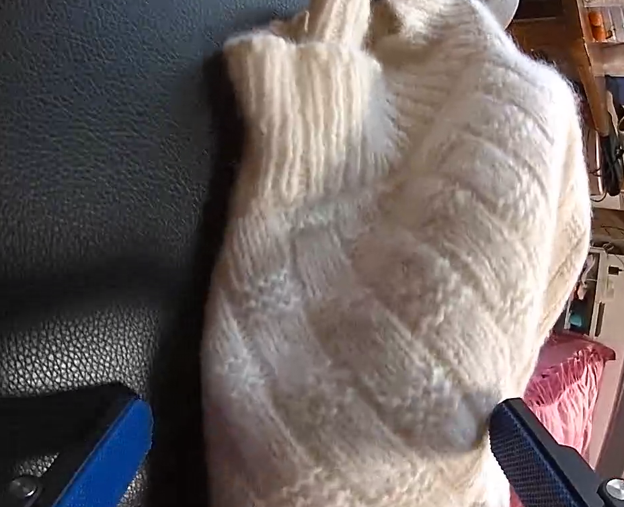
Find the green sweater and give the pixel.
not in the image

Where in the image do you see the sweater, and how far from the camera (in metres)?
(388, 276), 0.11 meters

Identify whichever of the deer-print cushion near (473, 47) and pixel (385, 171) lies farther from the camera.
not found

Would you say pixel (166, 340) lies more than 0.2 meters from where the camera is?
no

